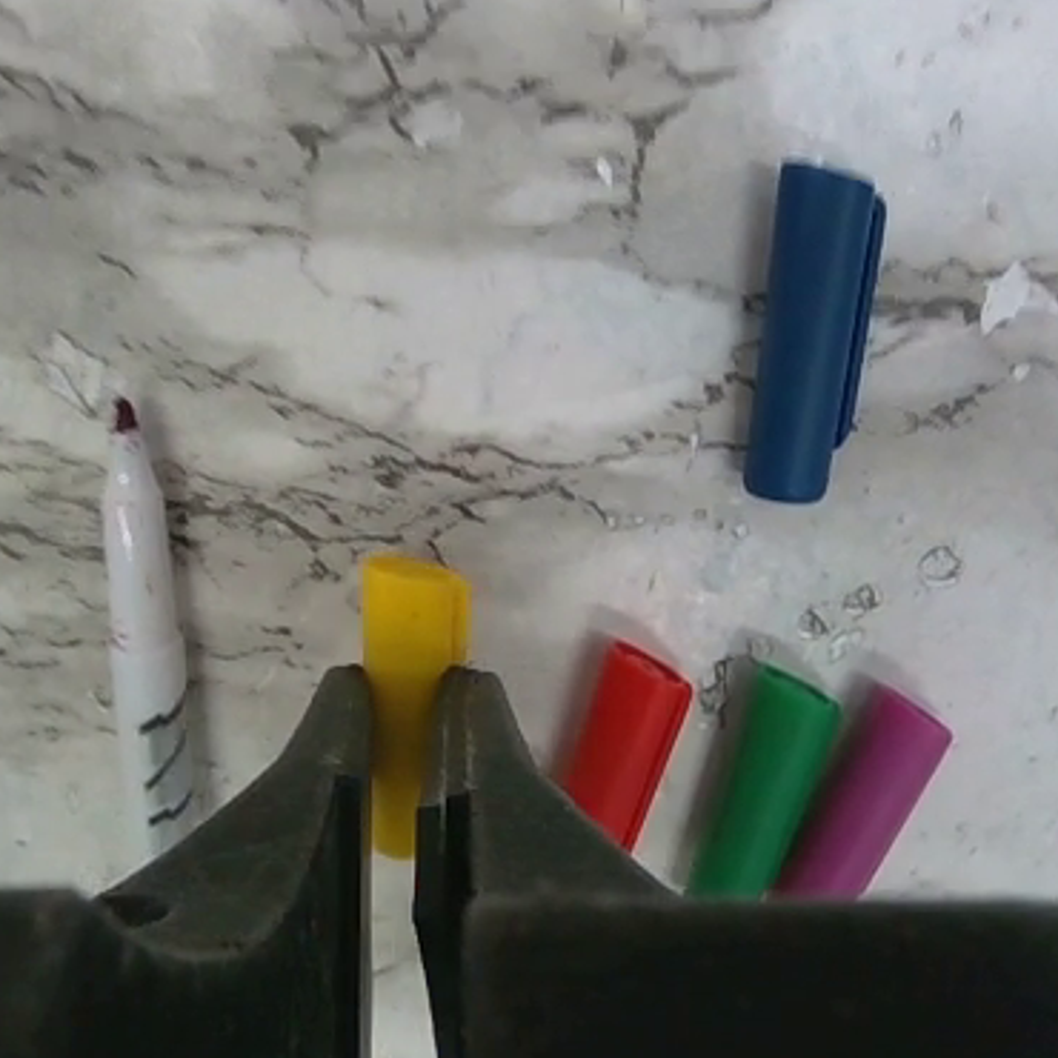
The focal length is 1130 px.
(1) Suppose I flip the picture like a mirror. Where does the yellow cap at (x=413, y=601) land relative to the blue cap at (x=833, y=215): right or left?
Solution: right
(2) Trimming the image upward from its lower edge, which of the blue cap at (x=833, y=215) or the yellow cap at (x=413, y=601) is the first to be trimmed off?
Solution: the yellow cap
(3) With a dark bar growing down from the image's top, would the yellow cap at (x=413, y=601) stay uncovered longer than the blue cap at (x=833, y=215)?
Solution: yes
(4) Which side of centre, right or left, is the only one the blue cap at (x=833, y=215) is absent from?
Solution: left
